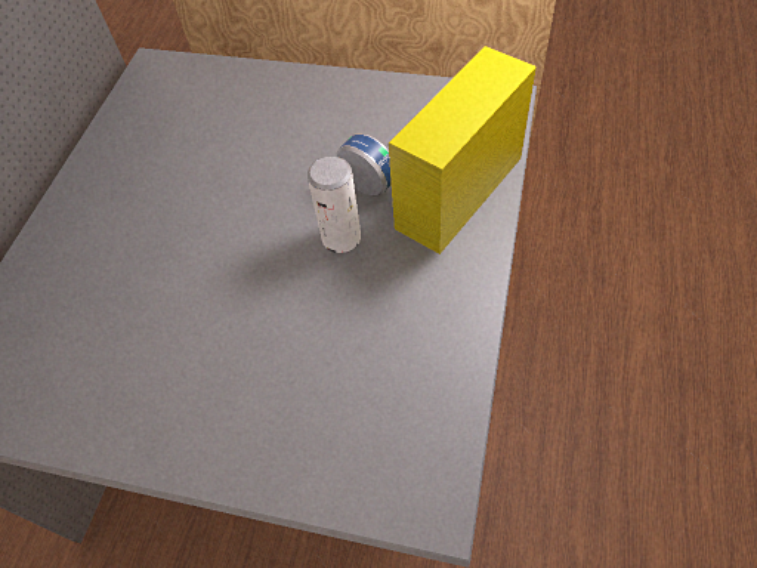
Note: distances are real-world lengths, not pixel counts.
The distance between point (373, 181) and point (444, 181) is 0.160 m.
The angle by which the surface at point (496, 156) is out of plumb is 0°.
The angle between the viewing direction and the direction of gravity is 33°.
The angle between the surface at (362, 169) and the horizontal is 90°.
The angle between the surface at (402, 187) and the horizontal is 90°.
